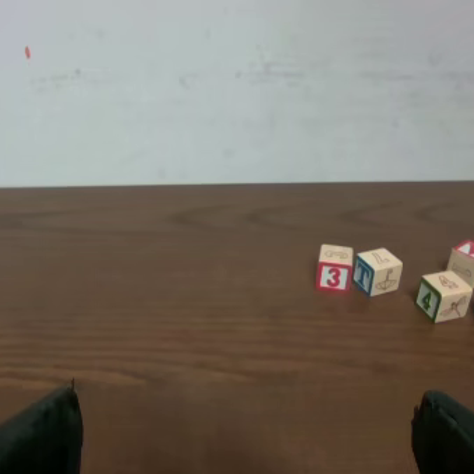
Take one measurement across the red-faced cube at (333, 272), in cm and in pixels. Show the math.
Actual span ≈ 4.0 cm
Endpoints: (332, 289), (337, 246)
Span in the image = √((337 − 332)² + (289 − 246)²) = 43 px
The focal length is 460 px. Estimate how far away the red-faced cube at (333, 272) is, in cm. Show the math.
Depth = focal length × actual span ÷ span in the image = 460 × 4.0 ÷ 43 = 42.8 cm
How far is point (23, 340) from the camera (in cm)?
35.5
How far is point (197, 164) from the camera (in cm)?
61.2
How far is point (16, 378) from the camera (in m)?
0.319
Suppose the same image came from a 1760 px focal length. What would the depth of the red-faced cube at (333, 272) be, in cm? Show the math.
Depth = focal length × actual span ÷ span in the image = 1760 × 4.0 ÷ 43 = 163.7 cm
